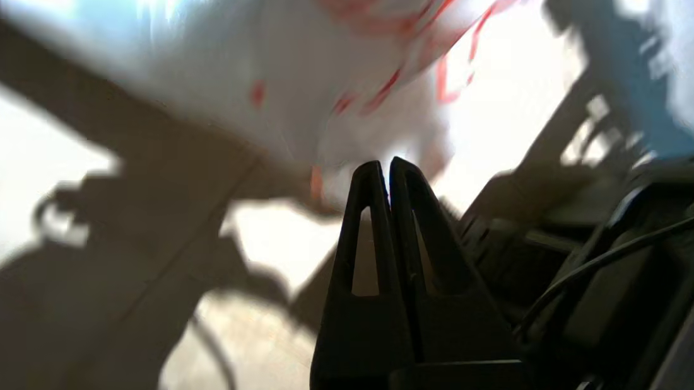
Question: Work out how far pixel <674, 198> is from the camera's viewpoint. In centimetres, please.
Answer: 29.0

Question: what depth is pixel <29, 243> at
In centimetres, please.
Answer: 30.8

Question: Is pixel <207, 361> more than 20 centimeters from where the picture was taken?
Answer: yes

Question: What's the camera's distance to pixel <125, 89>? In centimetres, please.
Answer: 32.5

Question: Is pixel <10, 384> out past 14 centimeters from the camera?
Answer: yes

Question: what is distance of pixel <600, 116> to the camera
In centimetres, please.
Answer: 54.5

